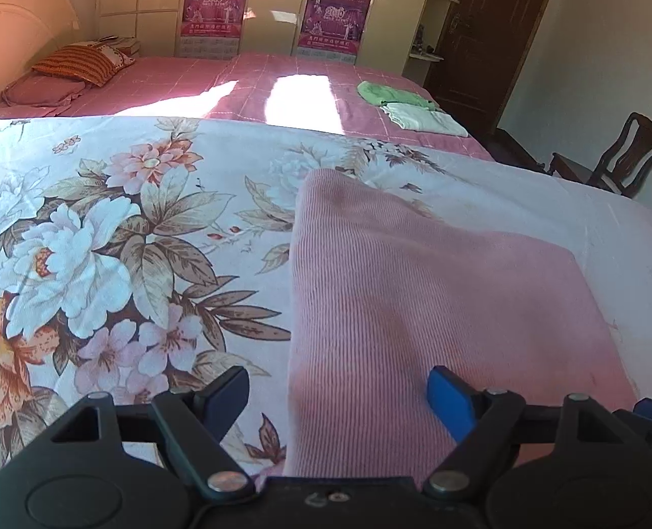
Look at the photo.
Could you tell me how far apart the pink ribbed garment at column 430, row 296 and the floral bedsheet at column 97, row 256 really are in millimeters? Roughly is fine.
around 227 mm
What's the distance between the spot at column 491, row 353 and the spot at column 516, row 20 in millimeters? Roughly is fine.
around 3442 mm
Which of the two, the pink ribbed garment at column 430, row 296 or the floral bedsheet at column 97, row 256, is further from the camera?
the floral bedsheet
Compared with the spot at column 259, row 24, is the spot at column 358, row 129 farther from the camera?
no
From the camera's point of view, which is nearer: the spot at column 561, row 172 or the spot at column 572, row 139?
the spot at column 561, row 172
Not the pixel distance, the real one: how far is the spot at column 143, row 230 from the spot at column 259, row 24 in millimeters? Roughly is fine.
around 2295 mm
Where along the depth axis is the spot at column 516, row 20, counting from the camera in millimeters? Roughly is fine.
around 2402 mm
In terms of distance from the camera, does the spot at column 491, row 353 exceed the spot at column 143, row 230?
no
